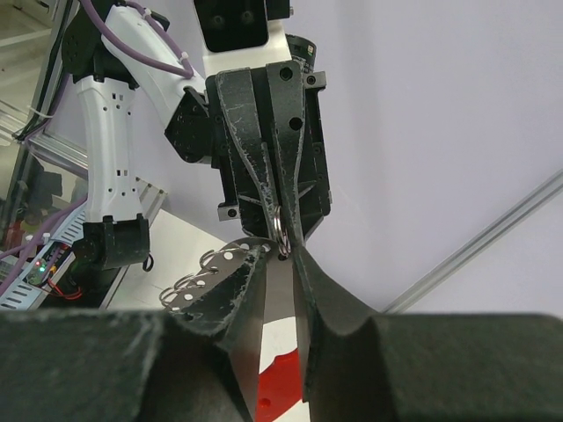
(1) quick q: point column 425, row 226 under 1 m from the cam?
Solution: yes
(2) What distance separates point column 545, row 229 from the camera (m)?
Solution: ~0.757 m
(3) how far away is point column 543, row 77 from the camera in this shot
Report lengths in m.
Solution: ~0.661 m
(4) Point column 500, row 279 — depth (m)?
Solution: ~0.793 m
